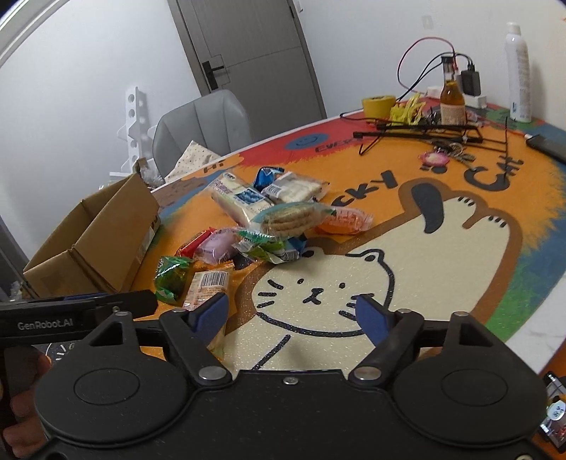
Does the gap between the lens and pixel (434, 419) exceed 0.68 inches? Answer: Yes.
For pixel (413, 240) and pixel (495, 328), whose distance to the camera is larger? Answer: Pixel (413, 240).
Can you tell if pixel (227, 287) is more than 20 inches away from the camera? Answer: No.
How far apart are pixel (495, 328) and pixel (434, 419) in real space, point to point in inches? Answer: 6.1 inches.
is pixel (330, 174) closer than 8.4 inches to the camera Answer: No.
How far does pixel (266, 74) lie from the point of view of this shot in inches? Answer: 68.8 inches.
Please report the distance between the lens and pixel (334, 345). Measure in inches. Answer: 6.8 inches.
